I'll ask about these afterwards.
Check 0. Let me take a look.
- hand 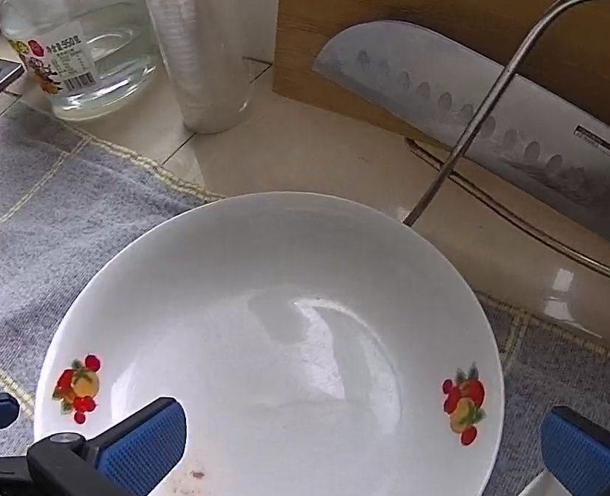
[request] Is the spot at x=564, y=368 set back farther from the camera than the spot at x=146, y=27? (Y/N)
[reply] N
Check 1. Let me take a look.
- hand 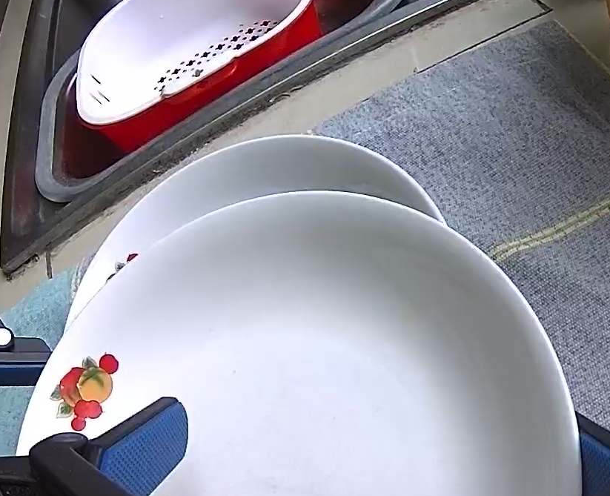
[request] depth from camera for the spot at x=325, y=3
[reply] 15.2 inches
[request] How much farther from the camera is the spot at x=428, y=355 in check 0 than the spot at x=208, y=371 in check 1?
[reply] 1.5 inches
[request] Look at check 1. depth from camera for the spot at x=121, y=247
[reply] 10.2 inches
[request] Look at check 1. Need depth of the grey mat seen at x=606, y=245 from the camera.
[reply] 8.1 inches
